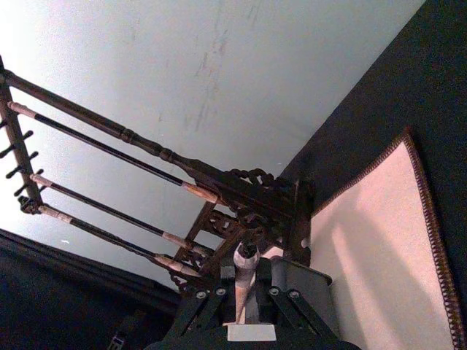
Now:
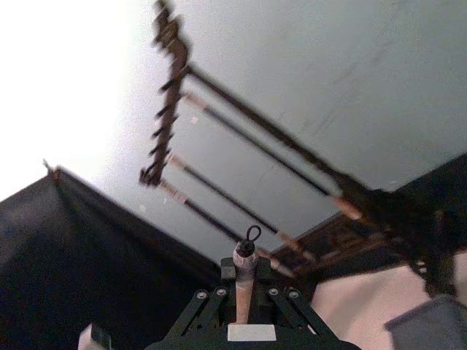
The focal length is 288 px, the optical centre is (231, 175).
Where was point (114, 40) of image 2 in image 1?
out of view
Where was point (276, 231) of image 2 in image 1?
[162, 233]
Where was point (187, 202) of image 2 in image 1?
[73, 221]
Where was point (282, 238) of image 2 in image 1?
[169, 238]
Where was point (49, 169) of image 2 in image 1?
out of view
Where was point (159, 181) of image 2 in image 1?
[40, 205]
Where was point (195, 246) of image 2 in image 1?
[133, 268]
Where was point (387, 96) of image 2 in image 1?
[243, 81]
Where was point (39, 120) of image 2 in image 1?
out of view
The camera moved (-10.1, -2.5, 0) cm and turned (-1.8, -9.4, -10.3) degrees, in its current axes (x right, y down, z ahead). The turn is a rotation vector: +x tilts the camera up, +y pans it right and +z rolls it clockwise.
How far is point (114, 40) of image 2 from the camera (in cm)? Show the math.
Same point in image 1: out of view, so can't triangulate
Depth by eye: about 54.4 cm
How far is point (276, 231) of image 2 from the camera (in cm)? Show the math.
Same point in image 1: (162, 233)
Lens distortion: small
With the camera's turn undone = (162, 233) rotated by (1.8, 9.4, 10.3) degrees = (202, 214)
Disparity in x = 202 - 276 = -74 px
Pixels from centre = 202 - 231 = -29 px
Depth = (focal length * move right - pixels from centre * move ahead) / disparity = (288 * (-10.1) - (-29) * 0) / (-74) = (-2908.8 - 0) / (-74) = -2908.8 / (-74) = 39.3 cm
